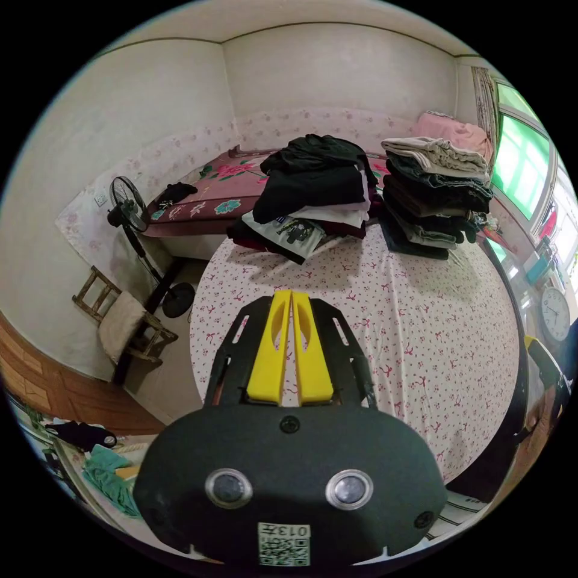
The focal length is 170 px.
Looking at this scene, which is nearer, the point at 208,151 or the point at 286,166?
the point at 286,166

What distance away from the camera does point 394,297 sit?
0.417 meters

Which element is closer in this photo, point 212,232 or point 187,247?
point 212,232

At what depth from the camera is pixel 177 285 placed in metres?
1.471

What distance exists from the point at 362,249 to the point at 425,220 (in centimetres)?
23.2

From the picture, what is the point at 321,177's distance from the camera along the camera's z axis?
33.9 centimetres

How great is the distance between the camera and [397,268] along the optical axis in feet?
1.555

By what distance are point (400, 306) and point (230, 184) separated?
1.428 meters

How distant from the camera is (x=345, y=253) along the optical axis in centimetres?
52.6

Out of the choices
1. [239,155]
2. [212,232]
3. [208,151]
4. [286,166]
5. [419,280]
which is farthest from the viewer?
[239,155]

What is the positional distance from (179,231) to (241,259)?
35.03 inches

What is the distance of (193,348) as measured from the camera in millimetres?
387

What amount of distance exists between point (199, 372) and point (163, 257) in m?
1.553

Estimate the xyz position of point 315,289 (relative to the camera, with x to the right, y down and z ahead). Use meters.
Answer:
(0.065, -0.006, 0.456)

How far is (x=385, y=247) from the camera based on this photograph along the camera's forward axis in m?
0.528

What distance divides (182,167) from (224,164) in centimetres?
58.2

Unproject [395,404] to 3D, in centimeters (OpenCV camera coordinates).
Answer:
(22.4, 24.3, 27.3)

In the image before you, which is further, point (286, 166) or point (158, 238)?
point (158, 238)

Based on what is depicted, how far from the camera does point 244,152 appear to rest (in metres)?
1.942

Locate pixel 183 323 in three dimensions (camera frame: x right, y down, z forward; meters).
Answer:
(-0.940, 0.275, 1.278)

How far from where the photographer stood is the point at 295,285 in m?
0.471

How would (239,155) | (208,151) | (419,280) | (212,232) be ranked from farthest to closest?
(239,155) → (208,151) → (212,232) → (419,280)

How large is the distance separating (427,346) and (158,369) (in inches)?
67.10
